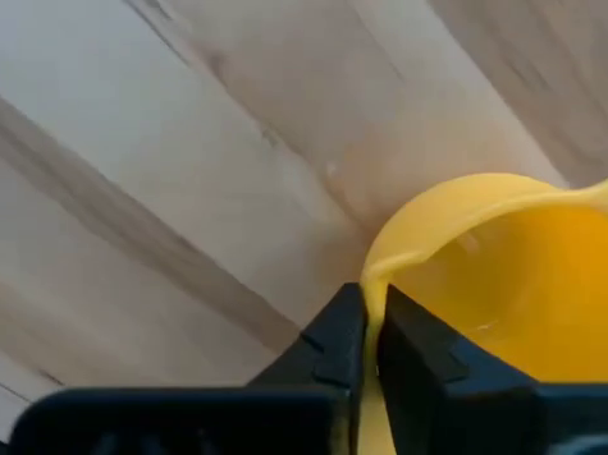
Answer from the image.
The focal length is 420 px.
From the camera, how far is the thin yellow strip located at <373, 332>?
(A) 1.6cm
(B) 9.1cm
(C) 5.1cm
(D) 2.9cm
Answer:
(B) 9.1cm
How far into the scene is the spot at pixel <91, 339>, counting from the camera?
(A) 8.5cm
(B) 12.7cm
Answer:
(B) 12.7cm
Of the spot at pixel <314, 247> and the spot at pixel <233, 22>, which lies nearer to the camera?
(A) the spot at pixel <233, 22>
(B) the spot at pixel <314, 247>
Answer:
(A) the spot at pixel <233, 22>
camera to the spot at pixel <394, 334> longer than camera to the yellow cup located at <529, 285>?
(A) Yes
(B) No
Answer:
(B) No
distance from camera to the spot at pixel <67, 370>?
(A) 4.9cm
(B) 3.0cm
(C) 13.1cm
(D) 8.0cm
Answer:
(C) 13.1cm
